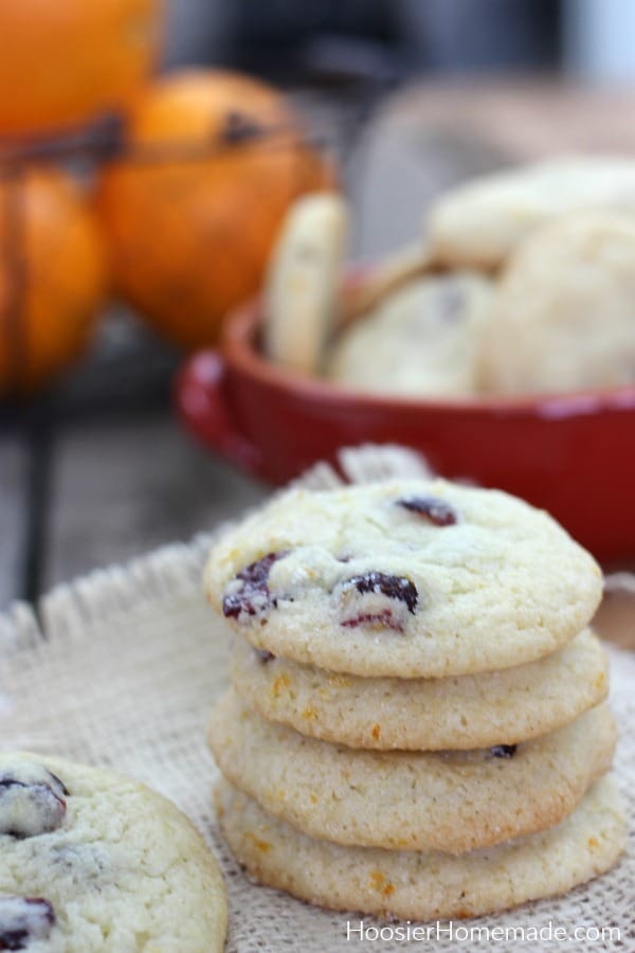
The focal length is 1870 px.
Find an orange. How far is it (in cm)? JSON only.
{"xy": [202, 197], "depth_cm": 54.0}
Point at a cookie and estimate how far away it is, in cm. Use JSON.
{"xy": [425, 871], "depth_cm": 29.3}
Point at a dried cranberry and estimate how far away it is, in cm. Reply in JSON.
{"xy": [375, 599], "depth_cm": 28.6}
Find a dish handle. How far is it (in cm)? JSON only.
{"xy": [213, 410], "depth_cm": 46.5}
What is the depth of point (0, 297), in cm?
51.1
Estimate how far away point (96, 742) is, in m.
0.352
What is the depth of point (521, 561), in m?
0.300
